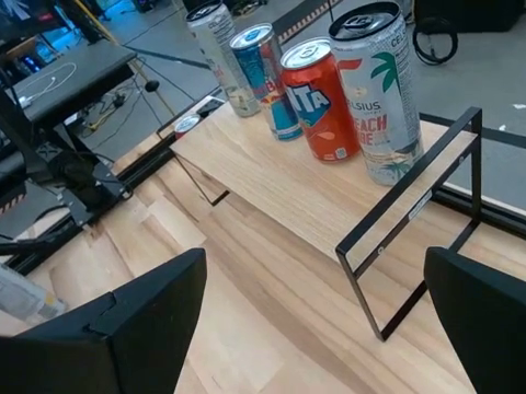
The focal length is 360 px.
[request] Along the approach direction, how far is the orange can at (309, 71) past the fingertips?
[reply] Approximately 25.0 centimeters.
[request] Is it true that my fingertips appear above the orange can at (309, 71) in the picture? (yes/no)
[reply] No.
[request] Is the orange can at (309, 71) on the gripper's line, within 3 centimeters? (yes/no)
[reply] No.
